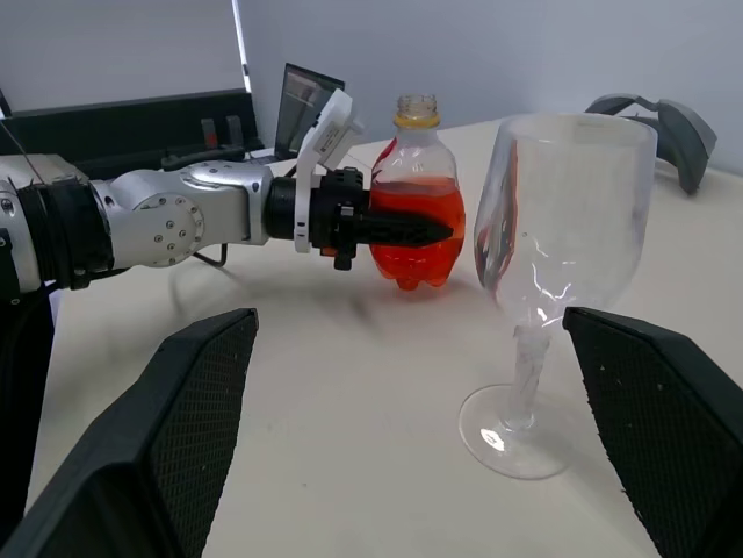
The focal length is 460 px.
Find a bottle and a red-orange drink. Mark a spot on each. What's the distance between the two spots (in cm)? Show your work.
Bottle: pixel (413, 173), depth: about 32.1 cm
Red-orange drink: pixel (432, 197), depth: about 32.6 cm
Difference in the image plane: about 2.1 cm
Depth difference = 32.6 - 32.1 = 0.5 cm
Total distance = sqrt(difference in the image plane^2 + depth difference^2) = sqrt(2.1^2 + 0.5^2) = 2.2 cm
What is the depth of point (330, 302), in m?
0.377
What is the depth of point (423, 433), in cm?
26.6
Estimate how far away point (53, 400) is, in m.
0.298
